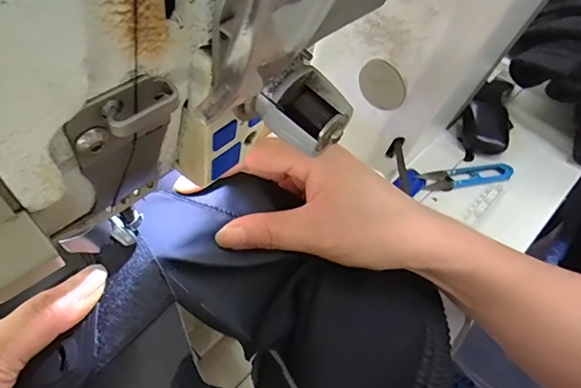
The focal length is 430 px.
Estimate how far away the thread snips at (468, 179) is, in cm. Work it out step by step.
Edges: (422, 187), (513, 172)
Physical span ≈ 11.1 cm
Apparent span = √((513 − 422)² + (187 − 172)²) = 92 px
Depth = focal length × physical span ÷ apparent span = 430 × 11.1 ÷ 92 = 51.9 cm
